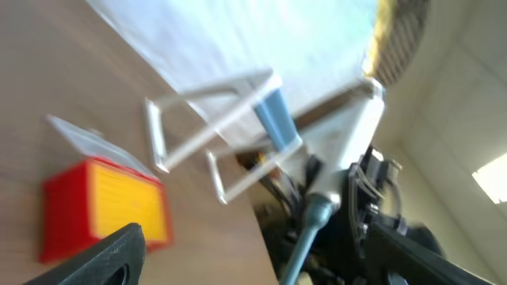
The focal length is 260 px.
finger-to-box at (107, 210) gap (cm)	20
